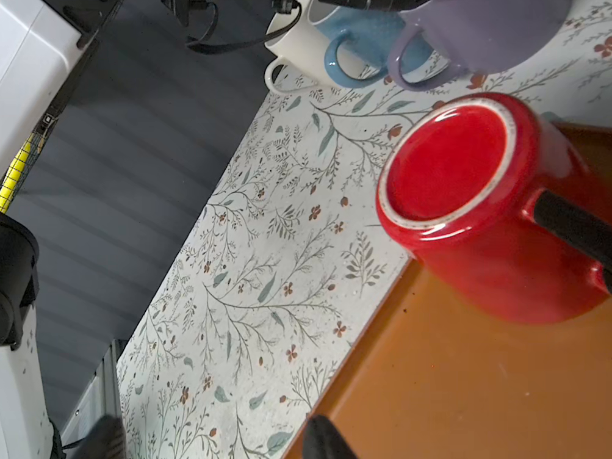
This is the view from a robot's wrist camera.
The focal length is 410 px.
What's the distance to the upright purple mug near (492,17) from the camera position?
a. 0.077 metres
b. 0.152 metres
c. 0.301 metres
c. 0.301 metres
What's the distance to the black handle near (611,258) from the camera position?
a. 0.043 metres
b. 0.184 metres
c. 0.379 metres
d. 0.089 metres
b. 0.184 metres
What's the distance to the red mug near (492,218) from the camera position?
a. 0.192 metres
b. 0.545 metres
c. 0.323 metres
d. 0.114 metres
a. 0.192 metres
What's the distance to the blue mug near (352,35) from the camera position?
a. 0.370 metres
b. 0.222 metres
a. 0.370 metres
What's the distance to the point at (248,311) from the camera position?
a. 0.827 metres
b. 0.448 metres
b. 0.448 metres
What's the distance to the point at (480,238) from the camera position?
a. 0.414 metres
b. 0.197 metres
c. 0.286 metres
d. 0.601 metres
b. 0.197 metres
